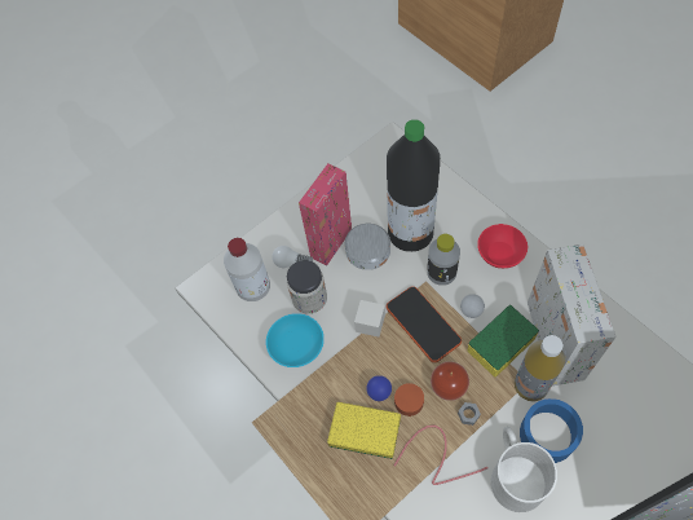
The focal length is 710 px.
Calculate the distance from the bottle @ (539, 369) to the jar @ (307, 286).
Estimated: 0.41 m.

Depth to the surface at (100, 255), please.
Around 2.08 m.

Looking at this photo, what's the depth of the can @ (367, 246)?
Looks like 1.30 m.

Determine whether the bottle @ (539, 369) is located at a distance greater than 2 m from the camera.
no

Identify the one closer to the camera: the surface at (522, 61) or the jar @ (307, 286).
The jar @ (307, 286) is closer to the camera.

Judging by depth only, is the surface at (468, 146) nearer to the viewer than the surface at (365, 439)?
no

